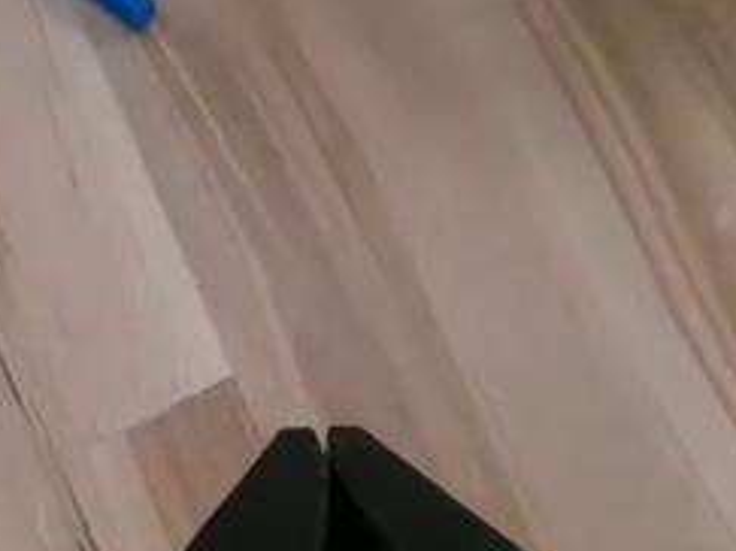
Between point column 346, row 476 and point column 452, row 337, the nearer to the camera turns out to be point column 346, row 476.
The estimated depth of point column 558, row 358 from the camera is 23.7 centimeters.
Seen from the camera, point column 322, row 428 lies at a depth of 23.9 centimeters.
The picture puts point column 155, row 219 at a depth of 25.6 centimeters.
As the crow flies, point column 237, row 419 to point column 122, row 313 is 4.2 centimeters.
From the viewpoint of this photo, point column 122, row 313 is 25.1 centimeters away.
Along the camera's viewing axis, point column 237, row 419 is 24.2 centimeters out.
